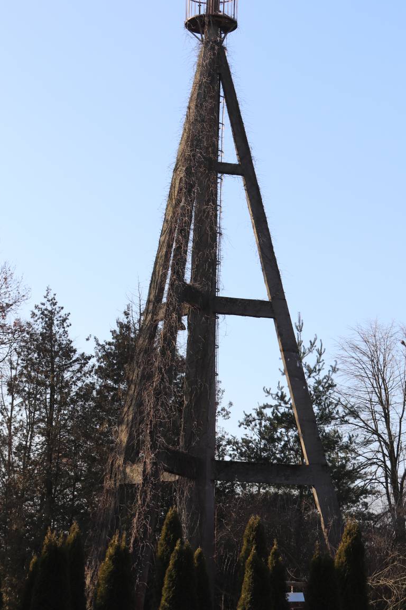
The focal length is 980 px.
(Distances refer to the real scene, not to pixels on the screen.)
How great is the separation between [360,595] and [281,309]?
273 inches

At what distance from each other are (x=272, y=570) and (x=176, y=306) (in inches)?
236

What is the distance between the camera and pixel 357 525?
19.0 m

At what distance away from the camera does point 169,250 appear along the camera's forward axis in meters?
22.2

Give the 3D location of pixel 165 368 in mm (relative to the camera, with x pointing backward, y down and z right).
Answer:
(-21012, 1351, -799)

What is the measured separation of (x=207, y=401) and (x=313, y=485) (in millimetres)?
3009

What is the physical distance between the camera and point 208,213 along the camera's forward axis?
74.4 feet

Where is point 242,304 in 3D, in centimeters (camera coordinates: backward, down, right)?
(-2280, -2, 92)

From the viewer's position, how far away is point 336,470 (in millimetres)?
33783

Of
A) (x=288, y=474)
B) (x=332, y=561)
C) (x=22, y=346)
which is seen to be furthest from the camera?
(x=22, y=346)

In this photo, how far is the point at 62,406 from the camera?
34.9m

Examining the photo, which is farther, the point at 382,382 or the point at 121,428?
the point at 382,382

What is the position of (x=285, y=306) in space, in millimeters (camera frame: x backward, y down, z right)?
(-22923, 29, 1922)

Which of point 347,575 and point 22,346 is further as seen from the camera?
point 22,346

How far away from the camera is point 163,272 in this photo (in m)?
21.9

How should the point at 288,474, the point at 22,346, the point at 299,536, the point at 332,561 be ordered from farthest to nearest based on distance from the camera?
1. the point at 22,346
2. the point at 299,536
3. the point at 288,474
4. the point at 332,561

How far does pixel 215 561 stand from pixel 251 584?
273 inches

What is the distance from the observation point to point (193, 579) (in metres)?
17.8

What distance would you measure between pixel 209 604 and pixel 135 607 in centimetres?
282

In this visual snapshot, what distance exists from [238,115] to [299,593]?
11696 mm

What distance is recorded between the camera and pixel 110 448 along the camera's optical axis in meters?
31.7

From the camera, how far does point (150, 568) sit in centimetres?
2245

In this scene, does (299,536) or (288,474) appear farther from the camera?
(299,536)
